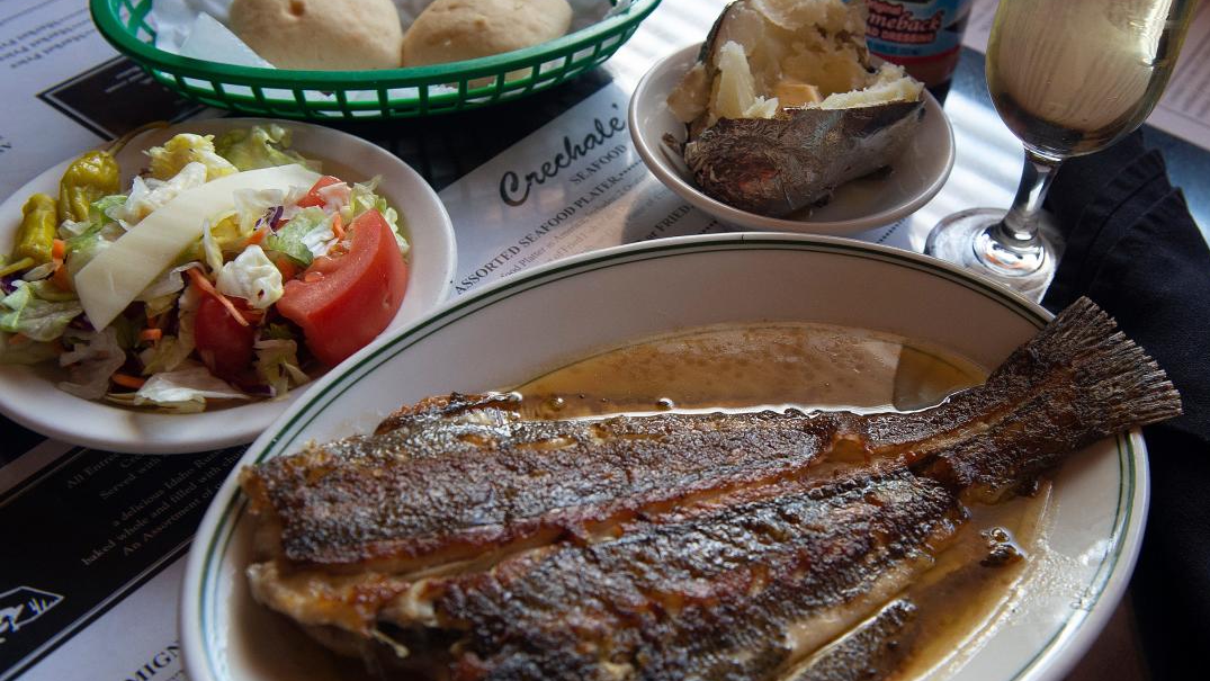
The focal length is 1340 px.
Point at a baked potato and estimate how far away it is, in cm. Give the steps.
Position in the image: (791, 100)
Edge pixels: (688, 164), (867, 53)
Span in pixels = sqrt((867 - 688)^2 + (164 - 53)^2) = 211 px
Real span ≈ 7.8 cm
Depth = focal length * real span / span in pixels = 1340 * 7.8 / 211 = 49.5 cm
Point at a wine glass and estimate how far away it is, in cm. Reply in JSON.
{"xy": [1082, 42], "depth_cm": 44.1}
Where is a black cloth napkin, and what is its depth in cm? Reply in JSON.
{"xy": [1208, 471], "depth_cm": 42.0}
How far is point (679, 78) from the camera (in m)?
0.532
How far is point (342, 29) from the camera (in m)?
0.525
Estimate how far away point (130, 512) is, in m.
0.412
